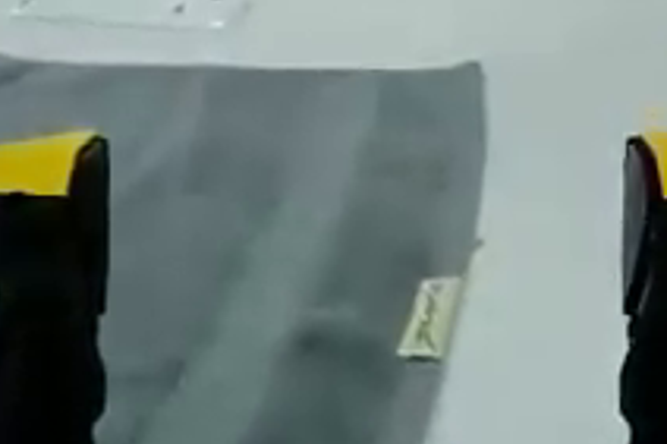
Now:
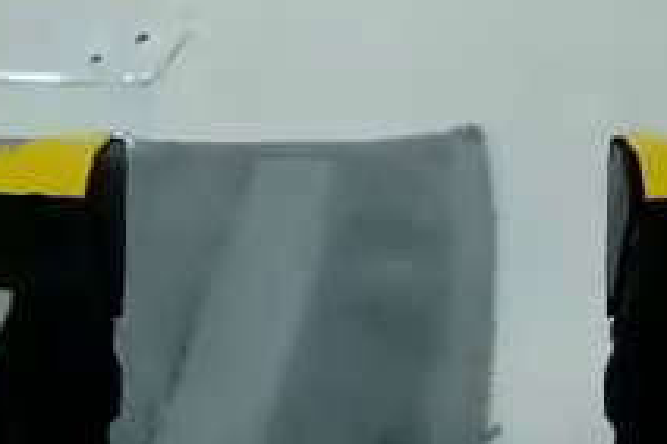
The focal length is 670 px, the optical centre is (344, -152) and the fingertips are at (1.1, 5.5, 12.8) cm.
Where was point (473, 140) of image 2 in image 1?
[476, 74]
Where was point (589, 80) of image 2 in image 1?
[559, 46]
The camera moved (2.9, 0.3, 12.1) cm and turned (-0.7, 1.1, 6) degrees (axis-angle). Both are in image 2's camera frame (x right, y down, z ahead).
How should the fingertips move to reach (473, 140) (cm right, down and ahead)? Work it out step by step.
Same point in image 1: (476, 74)
Lens distortion: too large to triangulate
Depth by eye: about 23.4 cm
Right of the camera: about 4.9 cm
Down from the camera: about 11.1 cm
From the fingertips = (right, down, depth) - fingertips = (4.9, 11.1, 23.4) - (1.1, 5.5, 12.8) = (3.8, 5.6, 10.6) cm
Would the fingertips close on that exact spot? no
